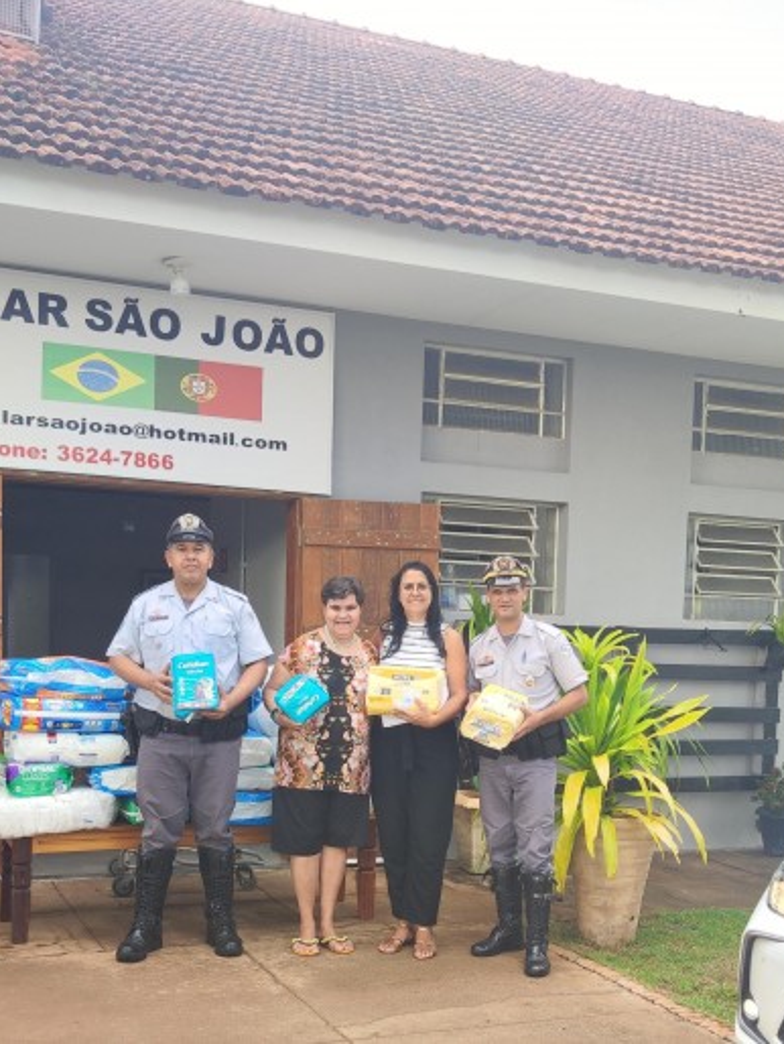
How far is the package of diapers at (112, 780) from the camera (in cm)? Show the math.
Opposite edges: (87, 780), (136, 780)
Actual size ≈ 23.1 cm
Size in the image = 136 - 87 = 49 px
Focal length ≈ 1190 px
Depth = focal length · actual size / size in the image = 1190 · 23.1 / 49 = 561.0 cm
